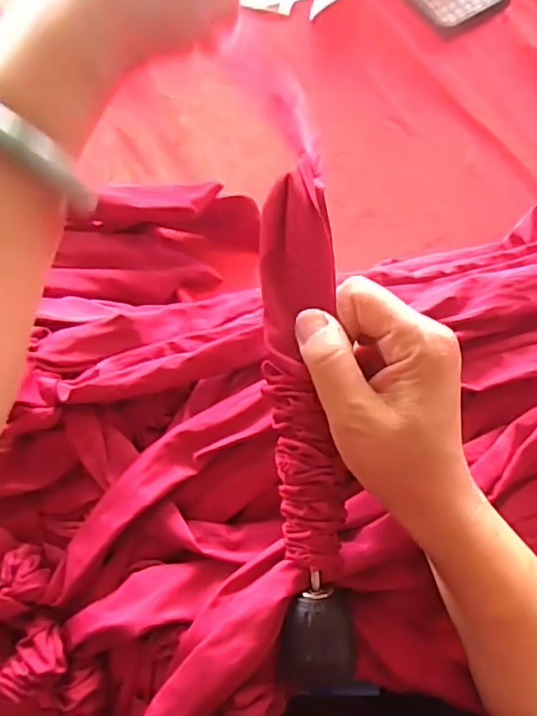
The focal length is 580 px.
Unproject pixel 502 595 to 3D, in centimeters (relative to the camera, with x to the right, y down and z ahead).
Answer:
(11.7, 11.9, 26.6)

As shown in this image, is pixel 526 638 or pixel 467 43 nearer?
pixel 526 638

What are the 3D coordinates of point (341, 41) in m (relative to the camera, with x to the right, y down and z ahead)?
(0.066, -0.268, 0.538)

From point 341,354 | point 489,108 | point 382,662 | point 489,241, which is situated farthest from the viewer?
point 489,108

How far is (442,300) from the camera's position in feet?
1.17

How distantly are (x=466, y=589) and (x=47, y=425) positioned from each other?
0.26 metres

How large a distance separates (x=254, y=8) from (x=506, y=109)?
245 mm

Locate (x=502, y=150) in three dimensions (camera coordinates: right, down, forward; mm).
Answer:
(192, -166, 482)

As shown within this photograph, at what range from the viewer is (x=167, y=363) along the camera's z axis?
1.168ft

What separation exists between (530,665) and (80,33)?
347 mm

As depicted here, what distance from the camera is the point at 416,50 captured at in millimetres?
527

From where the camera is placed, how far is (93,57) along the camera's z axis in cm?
26.1

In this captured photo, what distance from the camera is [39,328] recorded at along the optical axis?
39.9cm

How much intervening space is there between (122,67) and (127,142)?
25.7 centimetres

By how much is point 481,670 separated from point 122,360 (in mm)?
275

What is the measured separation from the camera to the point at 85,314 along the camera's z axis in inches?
16.21

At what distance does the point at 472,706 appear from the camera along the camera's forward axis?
11.77 inches

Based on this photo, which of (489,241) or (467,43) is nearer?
(489,241)

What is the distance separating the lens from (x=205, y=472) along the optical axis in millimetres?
341

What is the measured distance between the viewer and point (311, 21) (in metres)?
0.55

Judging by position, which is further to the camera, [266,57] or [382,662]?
[266,57]

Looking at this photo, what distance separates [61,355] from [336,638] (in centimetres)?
23.6

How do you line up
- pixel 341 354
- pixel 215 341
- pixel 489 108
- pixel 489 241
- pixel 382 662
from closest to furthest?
pixel 341 354 → pixel 382 662 → pixel 215 341 → pixel 489 241 → pixel 489 108
